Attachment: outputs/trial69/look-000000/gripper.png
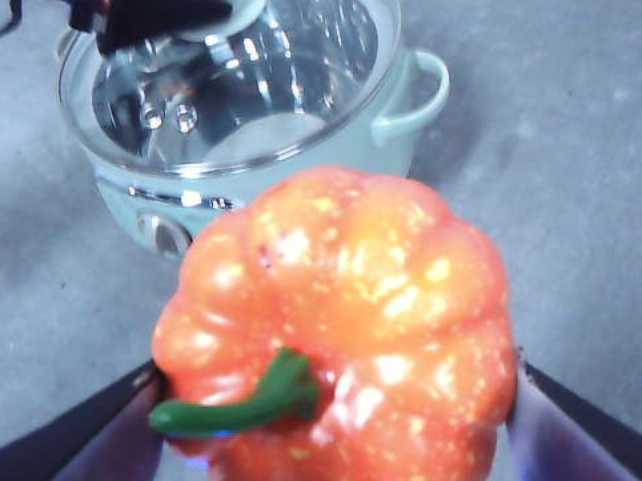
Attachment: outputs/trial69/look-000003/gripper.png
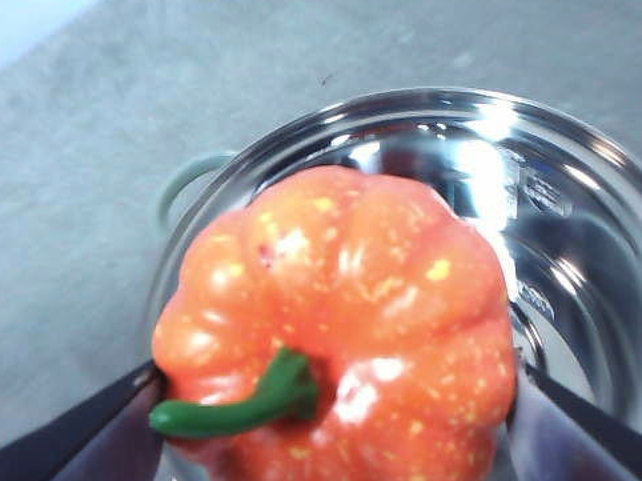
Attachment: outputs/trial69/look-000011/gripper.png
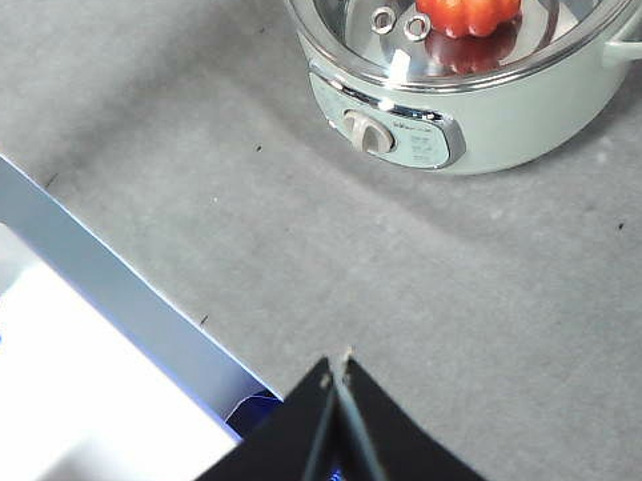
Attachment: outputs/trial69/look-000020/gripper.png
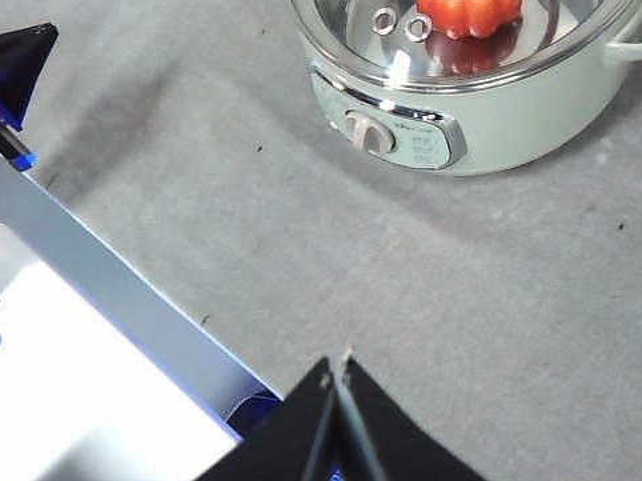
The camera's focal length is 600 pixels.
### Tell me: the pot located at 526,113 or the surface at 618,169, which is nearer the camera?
The pot located at 526,113 is closer.

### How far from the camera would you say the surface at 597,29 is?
The camera is 341 mm from the surface at 597,29.

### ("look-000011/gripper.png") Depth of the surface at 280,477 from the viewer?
That's 80 mm.

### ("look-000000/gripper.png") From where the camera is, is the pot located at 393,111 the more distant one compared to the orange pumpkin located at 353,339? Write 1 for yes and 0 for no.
1

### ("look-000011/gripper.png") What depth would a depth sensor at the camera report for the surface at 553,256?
The surface at 553,256 sits about 439 mm away.

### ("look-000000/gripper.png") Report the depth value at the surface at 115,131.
Somewhere near 458 mm.

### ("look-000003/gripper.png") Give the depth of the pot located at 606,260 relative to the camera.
Around 272 mm.

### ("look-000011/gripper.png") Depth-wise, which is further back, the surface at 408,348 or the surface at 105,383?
The surface at 105,383 is the more distant one.

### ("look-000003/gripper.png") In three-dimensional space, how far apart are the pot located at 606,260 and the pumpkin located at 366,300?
I get 195 mm.

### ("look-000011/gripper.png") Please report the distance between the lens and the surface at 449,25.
The depth is 433 mm.

